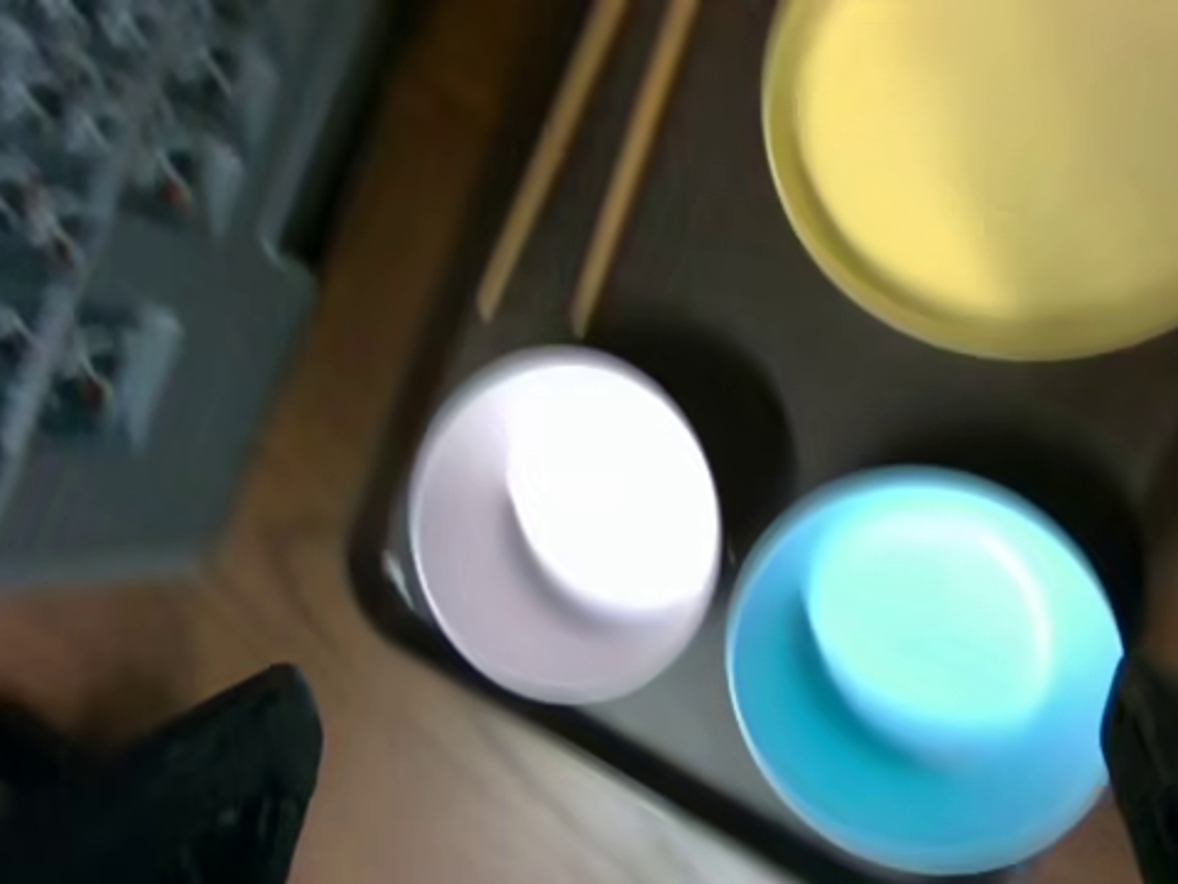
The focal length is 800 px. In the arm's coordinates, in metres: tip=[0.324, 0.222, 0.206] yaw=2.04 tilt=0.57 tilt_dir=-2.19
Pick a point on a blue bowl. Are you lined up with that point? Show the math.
Blue bowl: at (938, 777)
Spot straight below the gripper: (855, 573)
Gap right in the picture ≈ 0.028 m
Gap up in the picture ≈ -0.070 m
Picture right, in the arm's axes = (cos(yaw), sin(yaw)) = (cos(2.04), sin(2.04)) = (-0.452, 0.892)
Picture up, in the arm's axes = (-sin(yaw), cos(yaw)) = (-0.892, -0.452)
Move = gap right * picture right + gap up * picture up = 0.028 * (-0.452, 0.892) + (-0.070) * (-0.892, -0.452) = (0.050, 0.057) m
New position = tip + move = (0.324, 0.222) + (0.050, 0.057) = (0.374, 0.279) m
Length of the move = sqrt(0.050^2 + 0.057^2) = 0.076 m
Lined up (within 0.02 m)? 0.076 >= 0.02, so no
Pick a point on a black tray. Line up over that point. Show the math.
Black tray: at (1098, 430)
Spot straight below the gripper: (855, 573)
Gap right in the picture ≈ 0.082 m
Gap up in the picture ≈ 0.051 m
Picture right, in the arm's axes = (cos(yaw), sin(yaw)) = (cos(2.04), sin(2.04)) = (-0.452, 0.892)
Picture up, in the arm's axes = (-sin(yaw), cos(yaw)) = (-0.892, -0.452)
Move = gap right * picture right + gap up * picture up = 0.082 * (-0.452, 0.892) + 0.051 * (-0.892, -0.452) = (-0.083, 0.050) m
New position = tip + move = (0.324, 0.222) + (-0.083, 0.050) = (0.241, 0.272) m
Length of the move = sqrt((-0.083)^2 + 0.050^2) = 0.097 m
Already lined up (within 0.02 m)? 0.097 >= 0.02, so no
